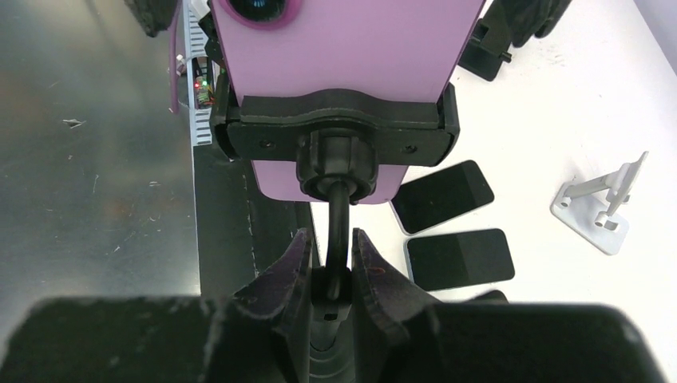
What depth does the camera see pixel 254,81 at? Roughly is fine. 117 mm
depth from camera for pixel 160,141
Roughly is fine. 468 mm
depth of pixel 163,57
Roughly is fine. 511 mm
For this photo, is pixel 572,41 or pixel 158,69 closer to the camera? pixel 158,69
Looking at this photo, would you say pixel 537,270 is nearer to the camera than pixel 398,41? no
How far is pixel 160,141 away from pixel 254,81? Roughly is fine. 413 mm
